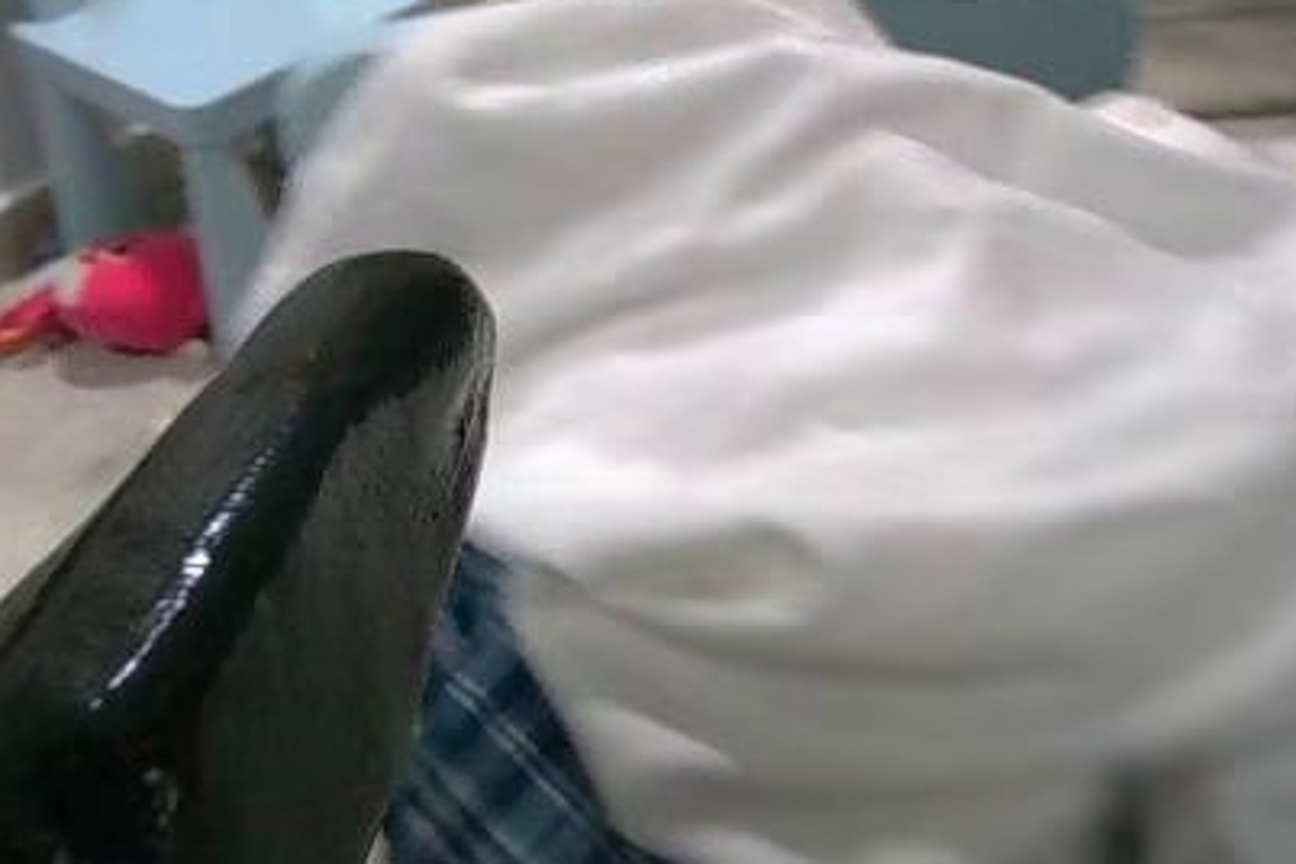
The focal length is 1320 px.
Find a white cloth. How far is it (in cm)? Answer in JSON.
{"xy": [904, 491], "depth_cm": 24.4}
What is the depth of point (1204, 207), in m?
0.324
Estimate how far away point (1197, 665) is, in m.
0.240
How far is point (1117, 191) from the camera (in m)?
0.323
